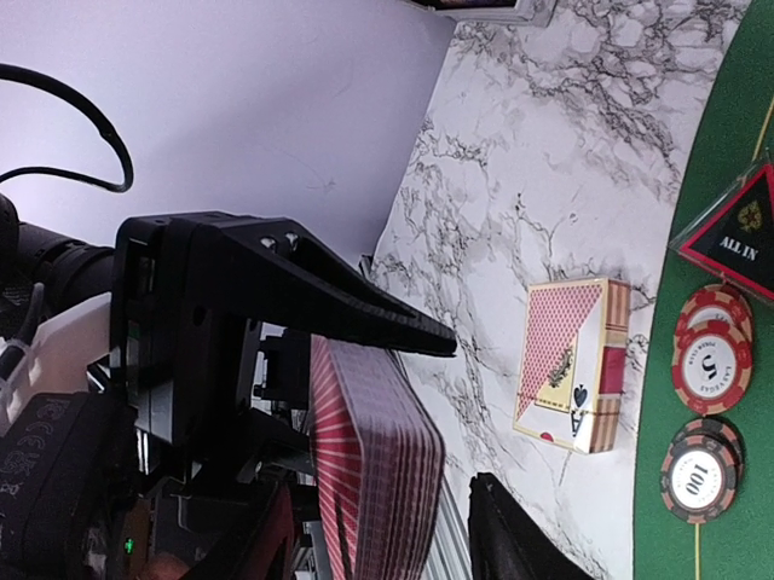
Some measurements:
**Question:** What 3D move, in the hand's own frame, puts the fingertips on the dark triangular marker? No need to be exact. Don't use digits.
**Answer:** Fifteen centimetres right, five centimetres up and six centimetres forward

